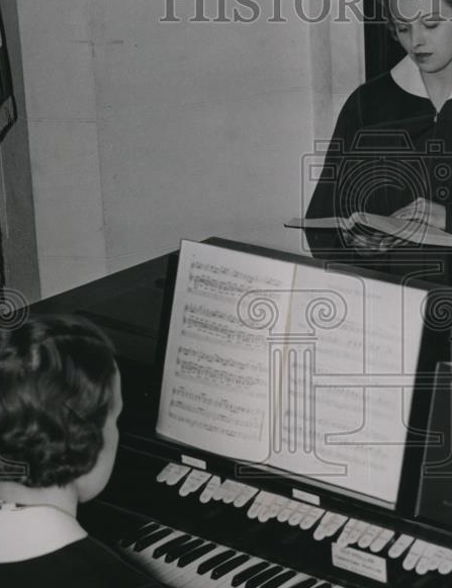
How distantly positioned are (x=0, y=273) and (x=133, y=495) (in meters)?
0.65

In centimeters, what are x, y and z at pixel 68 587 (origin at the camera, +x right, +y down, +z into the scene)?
(-32, 60, 222)

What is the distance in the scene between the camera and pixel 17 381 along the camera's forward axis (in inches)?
98.4

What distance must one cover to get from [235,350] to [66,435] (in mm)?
425

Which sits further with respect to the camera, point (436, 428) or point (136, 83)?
point (136, 83)

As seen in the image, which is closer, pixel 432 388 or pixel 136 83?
pixel 432 388

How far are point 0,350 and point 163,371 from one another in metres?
0.38

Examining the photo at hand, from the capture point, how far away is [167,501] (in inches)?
102

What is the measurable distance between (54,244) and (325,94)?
0.78m

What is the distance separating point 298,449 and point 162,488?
0.38m

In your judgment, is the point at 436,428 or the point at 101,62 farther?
the point at 101,62

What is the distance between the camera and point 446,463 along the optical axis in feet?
7.39

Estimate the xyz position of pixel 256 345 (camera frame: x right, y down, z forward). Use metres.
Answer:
(0.07, 0.12, 2.46)

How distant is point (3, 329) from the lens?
8.52ft

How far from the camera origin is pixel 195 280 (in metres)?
2.54

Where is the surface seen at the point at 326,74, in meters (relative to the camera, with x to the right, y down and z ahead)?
(0.24, -0.52, 2.54)

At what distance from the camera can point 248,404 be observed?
248 cm

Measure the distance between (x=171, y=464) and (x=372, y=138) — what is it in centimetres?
91

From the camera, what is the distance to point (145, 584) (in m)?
2.31

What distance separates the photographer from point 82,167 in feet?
8.98

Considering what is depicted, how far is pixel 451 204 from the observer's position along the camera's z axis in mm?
2479
